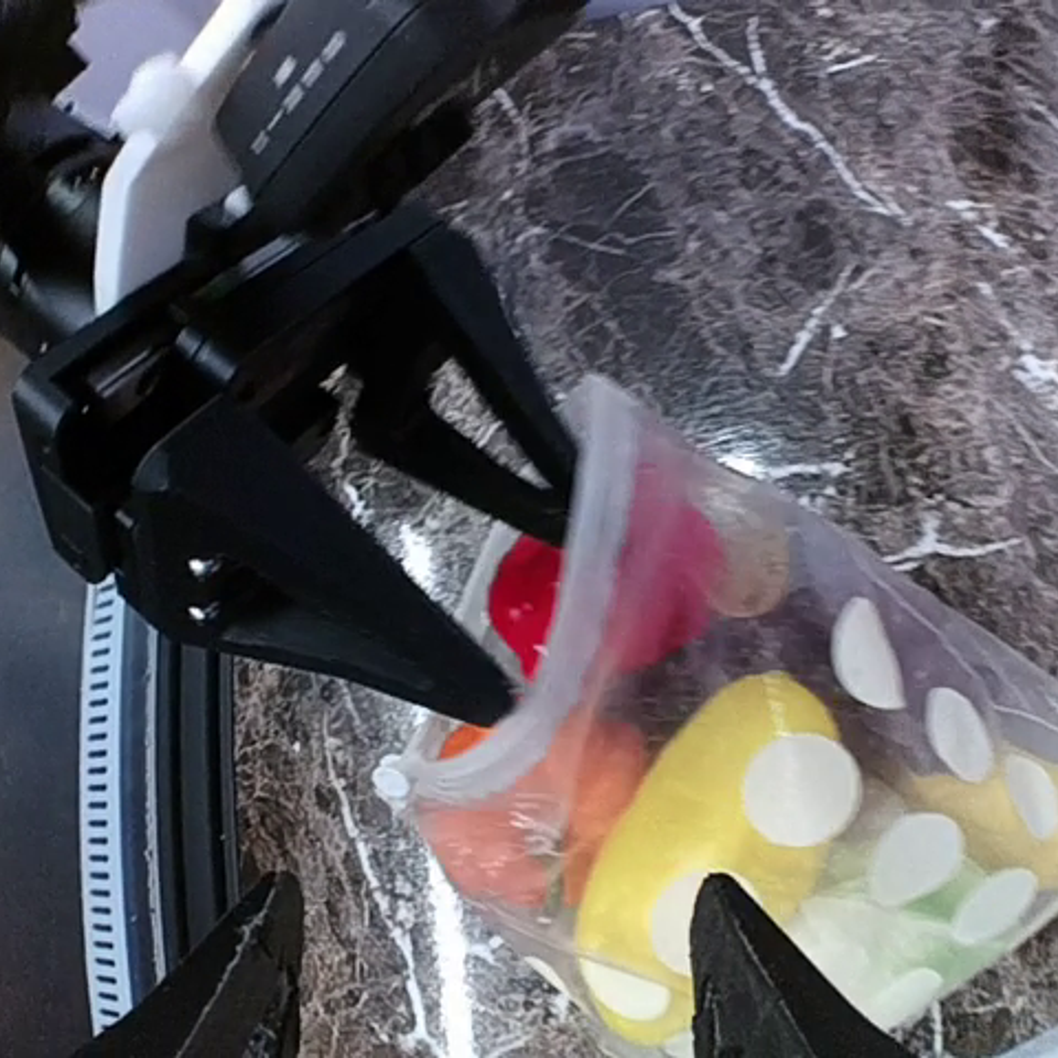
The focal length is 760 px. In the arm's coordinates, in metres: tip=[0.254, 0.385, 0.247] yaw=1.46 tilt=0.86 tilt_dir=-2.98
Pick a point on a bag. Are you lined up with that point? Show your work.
Bag: pixel (840, 776)
Going straight down, the gripper lands at: (611, 863)
Error right in the picture ≈ 0.060 m
Error up in the picture ≈ 0.019 m
Picture right, in the arm's axes = (cos(yaw), sin(yaw)) = (cos(1.46), sin(1.46)) = (0.111, 0.994)
Picture up, in the arm's axes = (-sin(yaw), cos(yaw)) = (-0.994, 0.111)
Move = error right × picture right + error up × picture up = 0.060 × (0.111, 0.994) + 0.019 × (-0.994, 0.111) = (-0.012, 0.062) m
Target = tip + move = (0.254, 0.385) + (-0.012, 0.062) = (0.242, 0.447) m
Distance to move = √((-0.012)² + 0.062²) = 0.063 m
Lined up (within 0.02 m)? 0.063 ≥ 0.02, so no
